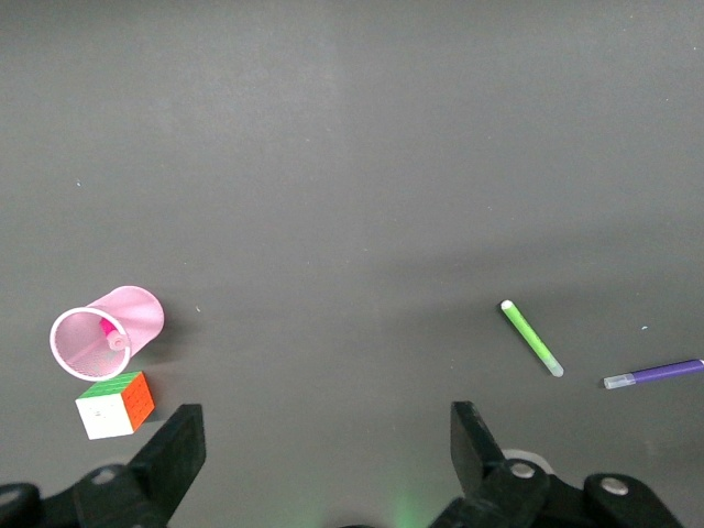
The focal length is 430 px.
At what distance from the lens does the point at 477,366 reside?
1.912ft

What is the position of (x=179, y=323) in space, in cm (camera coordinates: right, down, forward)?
(-23.7, 7.5, 57.5)

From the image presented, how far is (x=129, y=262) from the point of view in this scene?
55.3cm

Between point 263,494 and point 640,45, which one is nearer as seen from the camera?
point 640,45

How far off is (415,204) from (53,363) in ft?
1.789

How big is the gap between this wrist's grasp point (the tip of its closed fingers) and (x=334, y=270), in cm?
39.3

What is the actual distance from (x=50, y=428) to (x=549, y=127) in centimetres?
79.7

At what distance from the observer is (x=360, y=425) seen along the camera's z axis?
0.610m

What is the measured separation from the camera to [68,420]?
0.616 metres

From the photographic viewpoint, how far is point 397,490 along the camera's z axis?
2.091ft

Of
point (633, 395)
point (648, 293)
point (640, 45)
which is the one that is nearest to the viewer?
point (640, 45)

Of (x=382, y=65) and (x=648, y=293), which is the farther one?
(x=648, y=293)

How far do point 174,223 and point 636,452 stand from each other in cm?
71.8

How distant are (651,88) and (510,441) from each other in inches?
19.28

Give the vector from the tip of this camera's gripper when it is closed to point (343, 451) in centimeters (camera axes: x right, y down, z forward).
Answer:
(-0.7, 20.5, 45.7)

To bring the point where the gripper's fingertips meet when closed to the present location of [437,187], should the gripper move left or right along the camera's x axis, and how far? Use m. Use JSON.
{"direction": "right", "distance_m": 0.111}

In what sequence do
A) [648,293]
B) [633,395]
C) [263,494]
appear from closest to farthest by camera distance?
1. [648,293]
2. [633,395]
3. [263,494]

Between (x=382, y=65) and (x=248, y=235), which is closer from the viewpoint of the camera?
(x=382, y=65)

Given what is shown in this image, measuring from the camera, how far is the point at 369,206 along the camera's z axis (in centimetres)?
53.0

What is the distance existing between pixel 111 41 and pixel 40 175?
188 millimetres

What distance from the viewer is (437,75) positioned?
1.606 ft

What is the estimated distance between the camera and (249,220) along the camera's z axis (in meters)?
0.537

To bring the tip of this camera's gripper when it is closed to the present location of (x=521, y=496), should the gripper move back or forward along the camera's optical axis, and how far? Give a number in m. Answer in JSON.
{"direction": "back", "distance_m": 0.069}

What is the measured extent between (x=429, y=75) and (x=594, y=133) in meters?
0.209

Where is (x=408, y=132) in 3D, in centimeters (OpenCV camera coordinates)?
(6.3, -16.2, 50.7)

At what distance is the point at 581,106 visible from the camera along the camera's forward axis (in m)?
0.496

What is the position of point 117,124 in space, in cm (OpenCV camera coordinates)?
(-28.7, -17.3, 51.0)
